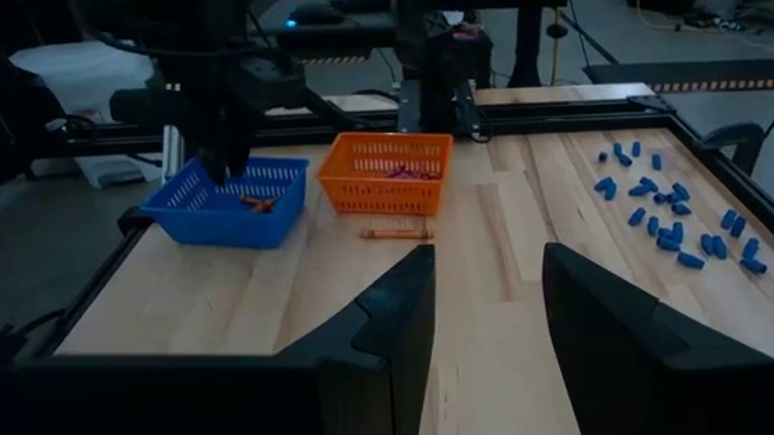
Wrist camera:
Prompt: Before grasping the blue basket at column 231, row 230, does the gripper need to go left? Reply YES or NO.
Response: YES

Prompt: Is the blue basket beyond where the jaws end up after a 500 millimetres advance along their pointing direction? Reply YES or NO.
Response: NO

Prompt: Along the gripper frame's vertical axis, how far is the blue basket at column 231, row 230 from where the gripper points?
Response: down 160 millimetres

